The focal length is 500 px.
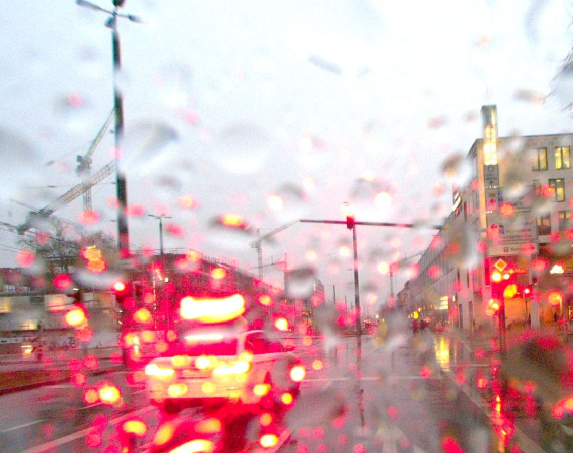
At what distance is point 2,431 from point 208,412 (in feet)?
10.4

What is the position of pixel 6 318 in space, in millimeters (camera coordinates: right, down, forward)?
(-42567, 14937, 86542)

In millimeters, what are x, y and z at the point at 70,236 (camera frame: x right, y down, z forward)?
(-8104, 582, 21596)

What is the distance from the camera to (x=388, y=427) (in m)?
6.80

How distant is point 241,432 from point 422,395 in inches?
2340

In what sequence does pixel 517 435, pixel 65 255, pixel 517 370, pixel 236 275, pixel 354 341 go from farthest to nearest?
pixel 354 341 → pixel 65 255 → pixel 517 370 → pixel 236 275 → pixel 517 435

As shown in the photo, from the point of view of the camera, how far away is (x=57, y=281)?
2136cm

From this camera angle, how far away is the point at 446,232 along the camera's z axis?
65.7 ft

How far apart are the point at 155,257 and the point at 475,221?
13.2 metres

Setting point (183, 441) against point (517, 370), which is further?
point (517, 370)

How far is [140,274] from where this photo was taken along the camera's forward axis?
71.7 feet

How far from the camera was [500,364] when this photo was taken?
14.1m

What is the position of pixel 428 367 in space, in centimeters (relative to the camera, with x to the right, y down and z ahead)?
(1874, 1807, 6183)

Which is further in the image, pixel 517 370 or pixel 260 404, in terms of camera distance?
pixel 517 370

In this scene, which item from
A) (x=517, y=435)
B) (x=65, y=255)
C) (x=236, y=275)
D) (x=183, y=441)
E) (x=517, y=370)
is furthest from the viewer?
(x=65, y=255)

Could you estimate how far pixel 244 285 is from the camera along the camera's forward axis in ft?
27.3

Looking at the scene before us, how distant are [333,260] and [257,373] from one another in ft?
137

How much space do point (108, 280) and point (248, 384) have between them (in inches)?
599

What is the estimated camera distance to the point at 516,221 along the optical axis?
754 inches

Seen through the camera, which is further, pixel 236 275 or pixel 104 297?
pixel 104 297

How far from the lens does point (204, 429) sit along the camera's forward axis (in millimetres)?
7693

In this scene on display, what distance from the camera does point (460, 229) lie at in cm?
1979

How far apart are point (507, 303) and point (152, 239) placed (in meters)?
47.0
